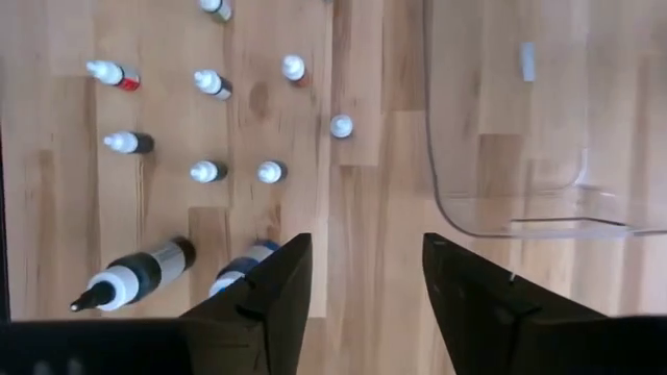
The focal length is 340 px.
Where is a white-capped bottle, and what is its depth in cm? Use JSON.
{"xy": [128, 142], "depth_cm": 28.1}
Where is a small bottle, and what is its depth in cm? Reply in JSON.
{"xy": [115, 74], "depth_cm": 28.0}
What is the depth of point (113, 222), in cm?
32.0
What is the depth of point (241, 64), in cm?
30.5
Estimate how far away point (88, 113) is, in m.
0.315
